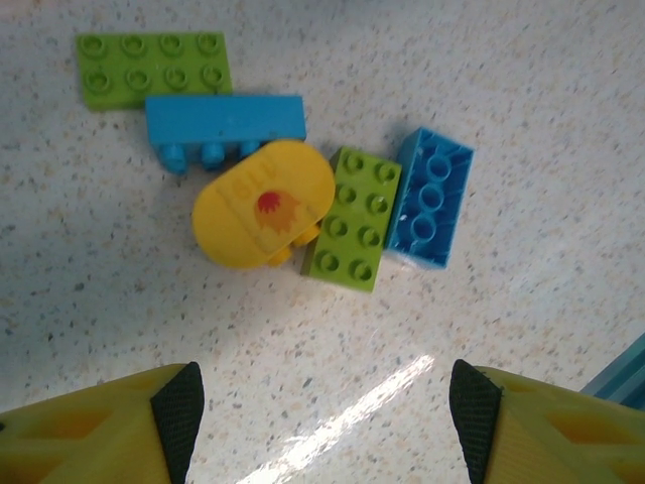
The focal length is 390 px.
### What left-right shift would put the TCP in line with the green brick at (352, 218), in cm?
Right: 1.1 cm

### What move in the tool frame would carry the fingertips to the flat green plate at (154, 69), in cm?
Left: 7.9 cm, then up: 6.2 cm, then forward: 12.2 cm

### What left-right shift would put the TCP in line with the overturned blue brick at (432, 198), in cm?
Right: 5.1 cm

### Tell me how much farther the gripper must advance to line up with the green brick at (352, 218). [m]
0.098 m

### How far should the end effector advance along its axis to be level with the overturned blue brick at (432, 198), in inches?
4.5 in

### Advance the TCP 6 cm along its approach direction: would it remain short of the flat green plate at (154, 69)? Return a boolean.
True

